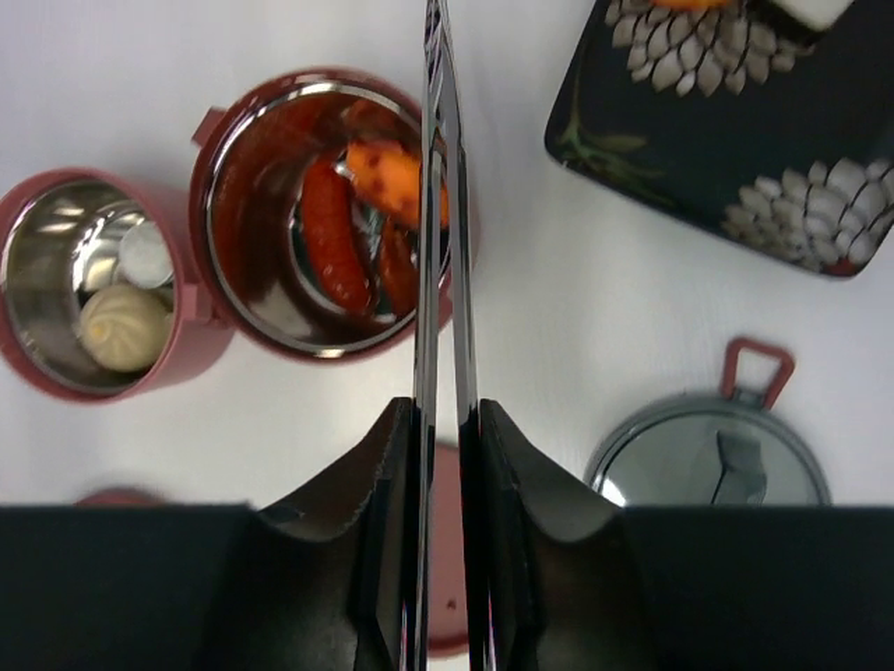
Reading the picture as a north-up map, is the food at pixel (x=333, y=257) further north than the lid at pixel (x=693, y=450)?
Yes
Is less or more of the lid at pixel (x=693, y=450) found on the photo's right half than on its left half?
More
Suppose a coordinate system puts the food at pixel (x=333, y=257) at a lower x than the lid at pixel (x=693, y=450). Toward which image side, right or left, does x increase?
Right
